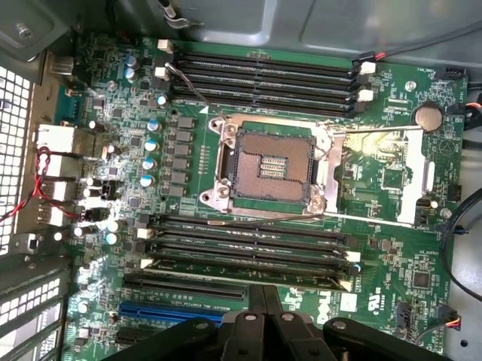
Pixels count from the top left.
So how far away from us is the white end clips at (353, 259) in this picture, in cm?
Approximately 20.5 cm

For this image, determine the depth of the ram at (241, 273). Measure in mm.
Approximately 209 mm

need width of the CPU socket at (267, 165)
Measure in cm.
Approximately 5.8 cm

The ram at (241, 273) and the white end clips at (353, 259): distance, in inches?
Approximately 3.1 in

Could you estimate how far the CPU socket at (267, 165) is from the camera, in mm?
Approximately 225 mm

